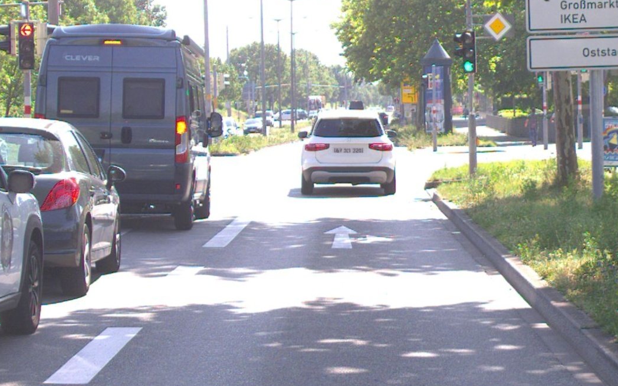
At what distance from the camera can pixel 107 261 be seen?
57.3 feet

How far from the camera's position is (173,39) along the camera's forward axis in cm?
2629

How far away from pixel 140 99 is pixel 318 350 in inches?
534

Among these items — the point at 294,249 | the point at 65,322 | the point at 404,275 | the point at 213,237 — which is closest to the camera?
the point at 65,322

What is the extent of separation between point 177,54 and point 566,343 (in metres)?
13.2

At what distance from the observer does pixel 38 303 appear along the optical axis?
13.7m

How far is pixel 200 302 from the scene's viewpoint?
16.4 metres

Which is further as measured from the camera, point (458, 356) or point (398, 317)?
point (398, 317)

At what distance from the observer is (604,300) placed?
1478 cm

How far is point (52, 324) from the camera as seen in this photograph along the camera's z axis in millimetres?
14209

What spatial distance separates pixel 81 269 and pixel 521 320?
3.81 m

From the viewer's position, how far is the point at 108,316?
50.1ft

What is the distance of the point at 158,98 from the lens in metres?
26.3

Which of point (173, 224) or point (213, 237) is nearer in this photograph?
point (213, 237)

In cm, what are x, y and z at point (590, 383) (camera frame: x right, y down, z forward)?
(161, 108, 1153)

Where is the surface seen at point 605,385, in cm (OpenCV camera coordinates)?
(169, 109, 1150)

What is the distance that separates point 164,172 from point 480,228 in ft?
13.7

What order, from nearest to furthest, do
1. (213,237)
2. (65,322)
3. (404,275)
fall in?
(65,322), (404,275), (213,237)

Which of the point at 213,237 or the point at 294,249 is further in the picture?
the point at 213,237

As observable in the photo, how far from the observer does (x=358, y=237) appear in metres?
25.6

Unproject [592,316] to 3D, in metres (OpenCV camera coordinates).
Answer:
(1.99, 0.86, 14.14)

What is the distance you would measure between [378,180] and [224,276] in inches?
756

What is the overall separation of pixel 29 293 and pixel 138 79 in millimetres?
12978
